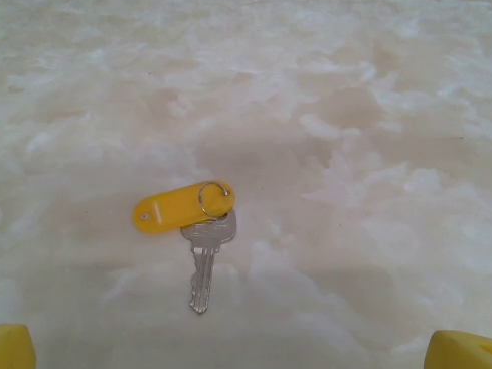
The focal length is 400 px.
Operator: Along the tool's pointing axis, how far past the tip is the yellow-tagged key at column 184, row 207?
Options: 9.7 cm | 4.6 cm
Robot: 9.7 cm
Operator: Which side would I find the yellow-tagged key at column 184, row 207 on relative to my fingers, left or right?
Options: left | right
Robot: left
